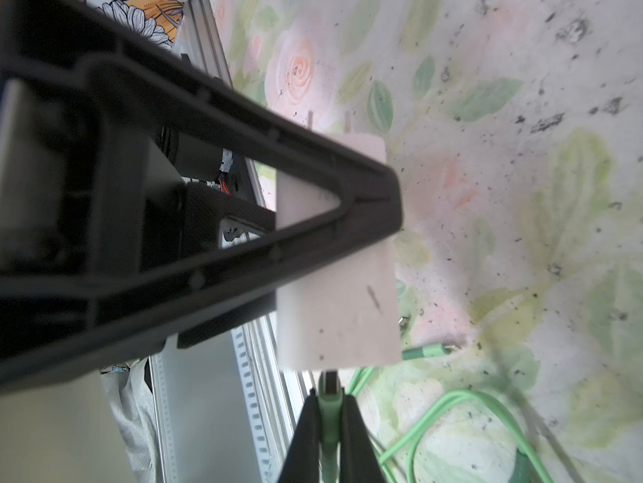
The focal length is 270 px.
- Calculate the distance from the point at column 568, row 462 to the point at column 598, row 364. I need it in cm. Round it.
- 5 centimeters.
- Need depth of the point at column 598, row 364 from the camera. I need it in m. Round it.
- 0.11 meters.
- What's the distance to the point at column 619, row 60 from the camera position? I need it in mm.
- 109 millimeters.
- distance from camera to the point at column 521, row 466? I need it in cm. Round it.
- 12 centimeters.
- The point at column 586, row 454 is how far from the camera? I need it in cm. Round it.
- 11 centimeters.
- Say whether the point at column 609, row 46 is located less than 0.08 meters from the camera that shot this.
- No.
